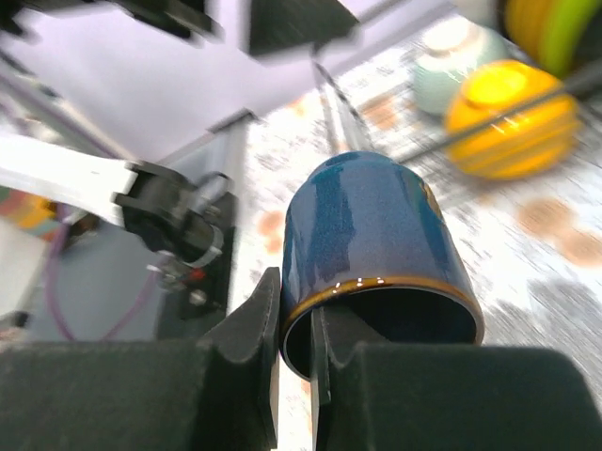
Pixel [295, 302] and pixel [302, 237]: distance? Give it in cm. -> 2.5 centimeters
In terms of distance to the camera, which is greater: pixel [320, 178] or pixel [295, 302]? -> pixel [320, 178]
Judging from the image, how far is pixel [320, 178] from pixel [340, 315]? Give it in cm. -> 6.0 centimeters
